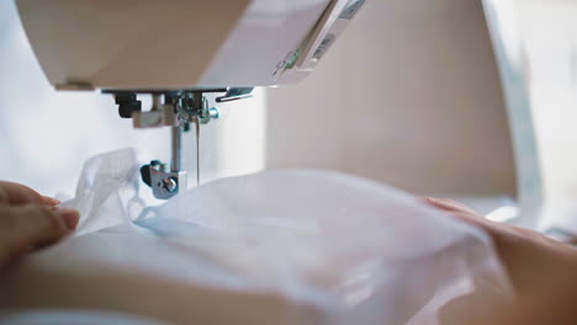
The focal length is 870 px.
- Guess how far the sewing machine needle is from the lens. Give it in meters. No need to be exact. Return JSON.
- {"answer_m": 0.34}
